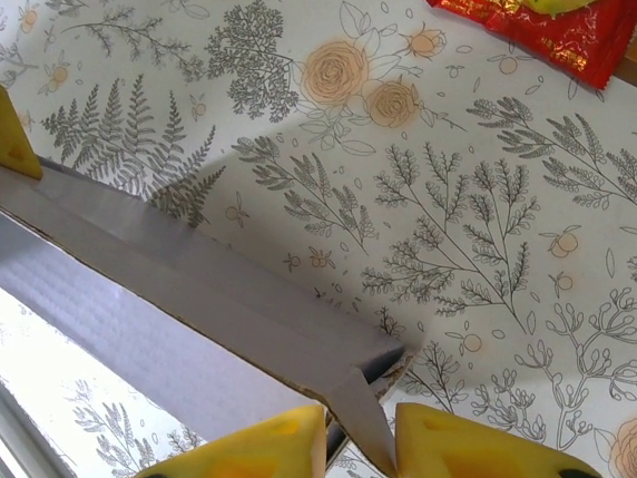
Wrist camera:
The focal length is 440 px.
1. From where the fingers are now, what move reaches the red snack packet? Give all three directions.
Right 0.113 m / up 0.079 m / forward 0.164 m.
